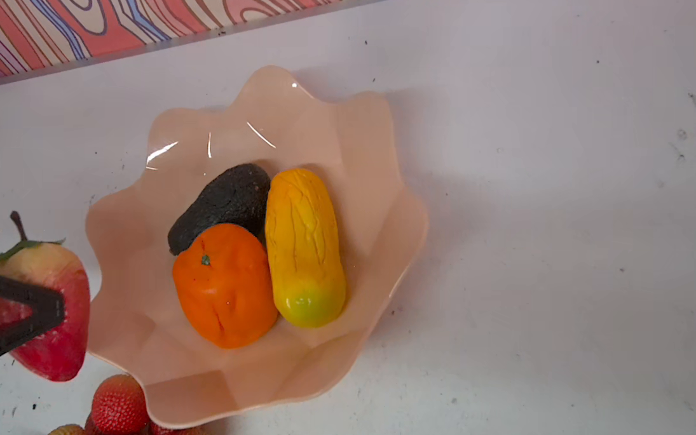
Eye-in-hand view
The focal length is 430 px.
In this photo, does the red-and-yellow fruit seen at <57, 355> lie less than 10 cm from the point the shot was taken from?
No
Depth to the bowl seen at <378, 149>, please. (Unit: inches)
12.1 in
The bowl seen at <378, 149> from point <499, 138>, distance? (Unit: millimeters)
103 mm
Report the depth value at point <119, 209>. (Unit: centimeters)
33.1 cm
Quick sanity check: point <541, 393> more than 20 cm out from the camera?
Yes
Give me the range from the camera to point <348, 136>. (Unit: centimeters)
32.6 cm
